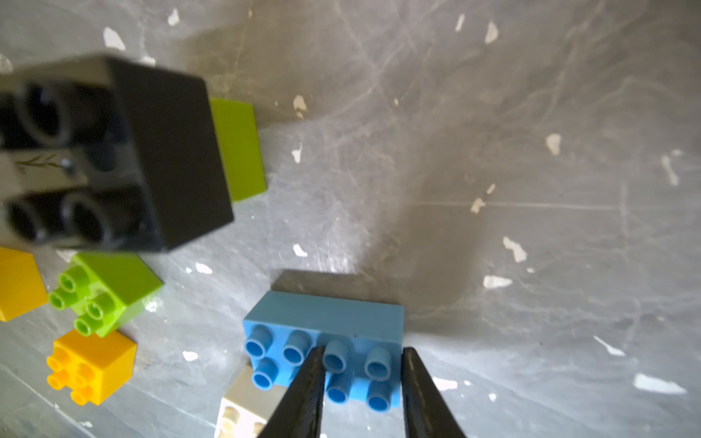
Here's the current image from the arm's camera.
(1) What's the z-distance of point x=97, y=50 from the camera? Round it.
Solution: I'd say 10 cm.
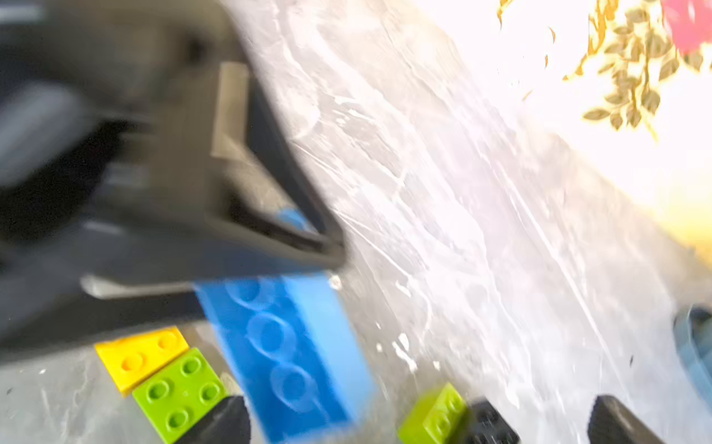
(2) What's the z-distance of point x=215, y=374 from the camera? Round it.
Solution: I'd say 21 cm.
